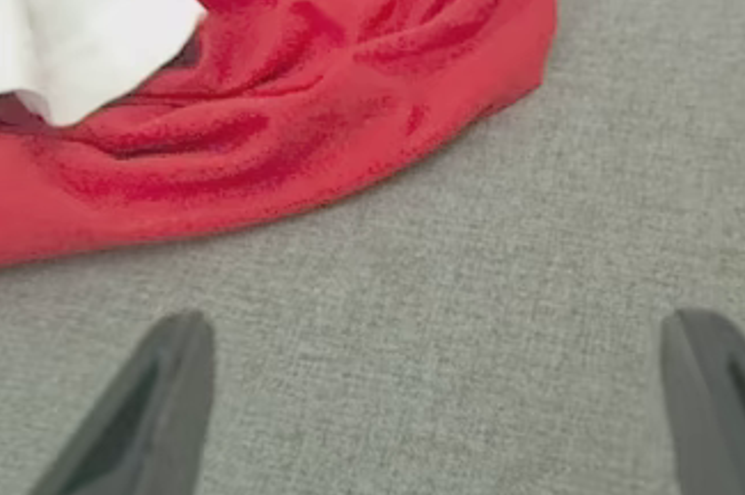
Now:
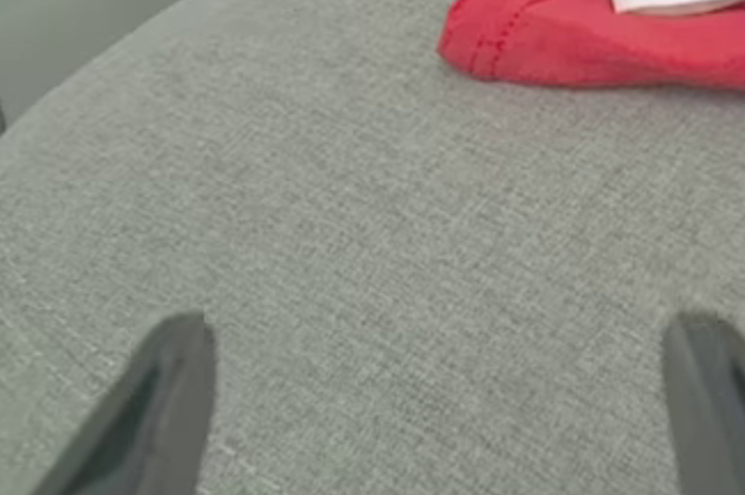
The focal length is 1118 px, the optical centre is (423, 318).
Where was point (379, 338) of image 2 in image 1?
out of view
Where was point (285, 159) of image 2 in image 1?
out of view
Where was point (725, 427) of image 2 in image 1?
on the gripper
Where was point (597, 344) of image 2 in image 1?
out of view
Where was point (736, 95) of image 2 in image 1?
out of view
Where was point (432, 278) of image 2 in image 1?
out of view
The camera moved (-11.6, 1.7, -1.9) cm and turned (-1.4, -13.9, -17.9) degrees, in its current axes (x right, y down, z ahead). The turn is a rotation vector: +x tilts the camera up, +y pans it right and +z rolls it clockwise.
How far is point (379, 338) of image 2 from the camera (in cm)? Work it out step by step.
In image 1: out of view, so can't triangulate
Depth by eye ≈ 22.2 cm
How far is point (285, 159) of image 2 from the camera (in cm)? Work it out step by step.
In image 1: out of view, so can't triangulate
Depth by eye ≈ 25.4 cm
